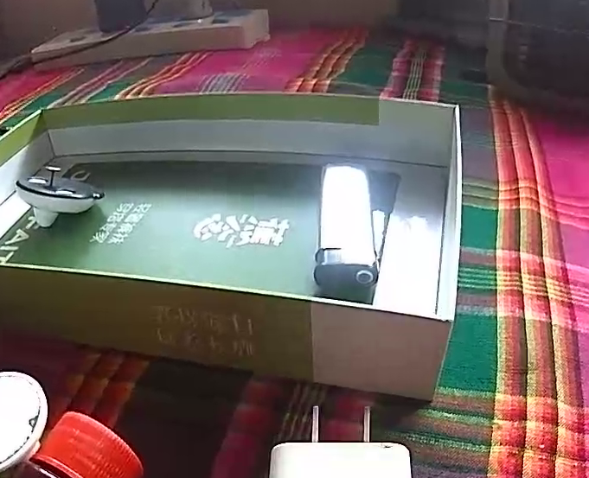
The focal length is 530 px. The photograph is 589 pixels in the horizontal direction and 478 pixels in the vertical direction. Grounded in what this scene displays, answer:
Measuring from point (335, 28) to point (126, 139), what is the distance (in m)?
0.327

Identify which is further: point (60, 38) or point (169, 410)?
point (60, 38)

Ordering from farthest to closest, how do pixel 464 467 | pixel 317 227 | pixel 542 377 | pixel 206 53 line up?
pixel 206 53 > pixel 317 227 > pixel 542 377 > pixel 464 467

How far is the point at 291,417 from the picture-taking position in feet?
0.493

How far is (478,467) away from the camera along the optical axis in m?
0.131

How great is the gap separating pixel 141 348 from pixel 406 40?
0.435 m

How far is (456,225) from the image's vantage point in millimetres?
166

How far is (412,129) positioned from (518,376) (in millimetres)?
139

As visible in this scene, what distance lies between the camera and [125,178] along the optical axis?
0.277 meters

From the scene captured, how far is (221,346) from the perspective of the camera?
0.160 m

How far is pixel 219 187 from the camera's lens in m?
0.258

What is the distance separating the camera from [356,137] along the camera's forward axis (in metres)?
0.265

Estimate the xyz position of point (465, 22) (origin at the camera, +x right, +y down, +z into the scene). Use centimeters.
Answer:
(15.7, -21.9, 47.2)

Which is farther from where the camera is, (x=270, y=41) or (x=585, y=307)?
(x=270, y=41)

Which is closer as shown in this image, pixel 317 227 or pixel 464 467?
pixel 464 467

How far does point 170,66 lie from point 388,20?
0.231 m

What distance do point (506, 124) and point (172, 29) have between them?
328 millimetres

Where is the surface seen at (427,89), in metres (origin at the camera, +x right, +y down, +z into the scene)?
(0.094, -0.114, 0.377)

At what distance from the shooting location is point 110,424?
152mm

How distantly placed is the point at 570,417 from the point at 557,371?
0.019 metres

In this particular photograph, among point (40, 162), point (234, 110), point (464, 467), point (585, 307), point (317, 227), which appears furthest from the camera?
point (40, 162)

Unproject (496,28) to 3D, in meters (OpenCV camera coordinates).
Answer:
(0.136, -0.158, 0.342)

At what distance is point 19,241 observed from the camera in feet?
0.785
